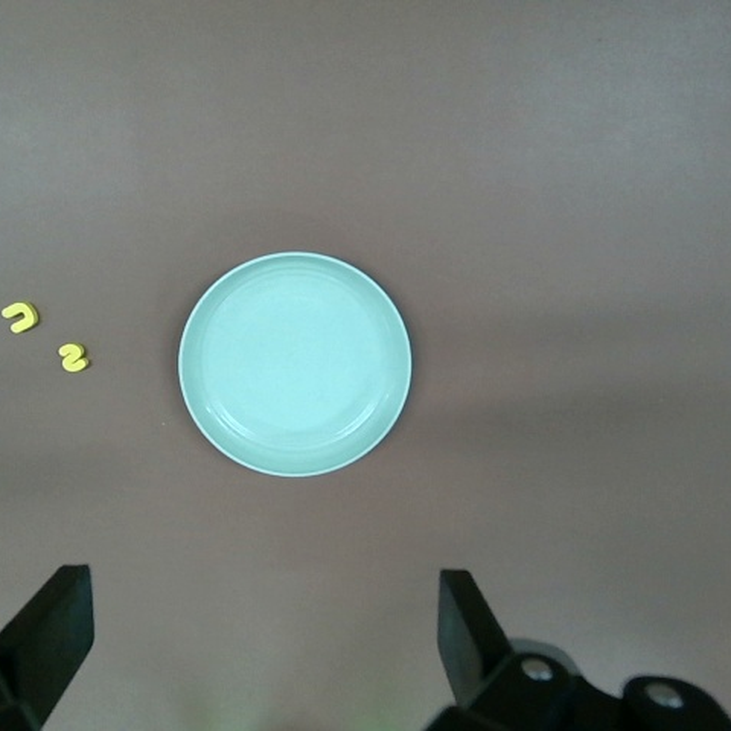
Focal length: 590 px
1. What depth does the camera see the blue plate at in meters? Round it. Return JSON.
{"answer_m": 0.52}
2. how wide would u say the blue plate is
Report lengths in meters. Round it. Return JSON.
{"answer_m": 0.20}
